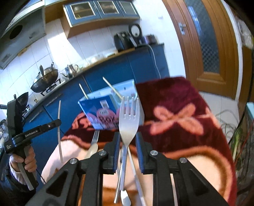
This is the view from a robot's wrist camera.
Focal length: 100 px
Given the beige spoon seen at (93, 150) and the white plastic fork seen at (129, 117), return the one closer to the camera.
the white plastic fork
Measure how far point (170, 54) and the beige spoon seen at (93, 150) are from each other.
around 60.4 in
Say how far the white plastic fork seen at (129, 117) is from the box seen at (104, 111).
around 5.9 in
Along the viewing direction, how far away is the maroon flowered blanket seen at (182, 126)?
around 8.3 in
